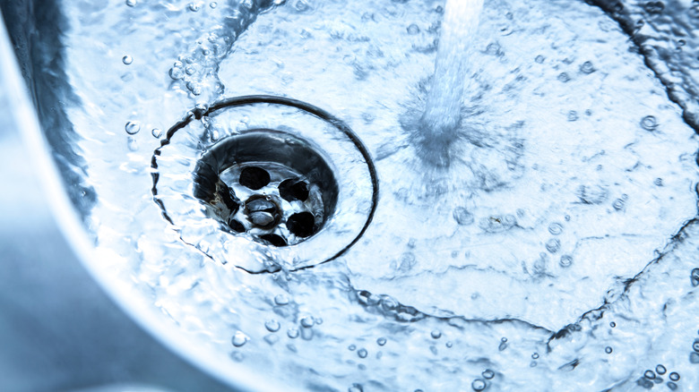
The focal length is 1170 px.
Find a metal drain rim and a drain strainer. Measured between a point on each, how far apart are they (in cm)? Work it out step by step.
Metal drain rim: pixel (290, 104), depth ≈ 37.3 cm
Drain strainer: pixel (265, 183), depth ≈ 37.2 cm
Gap in the image plane ≈ 2.7 cm
Depth gap = 37.3 - 37.2 = 0.1 cm
Distance = √(gap in the image plane² + depth gap²) = √(2.7² + 0.1²) = 2.7 cm
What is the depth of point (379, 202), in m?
0.358
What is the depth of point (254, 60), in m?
0.378
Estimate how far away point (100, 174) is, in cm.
34.1
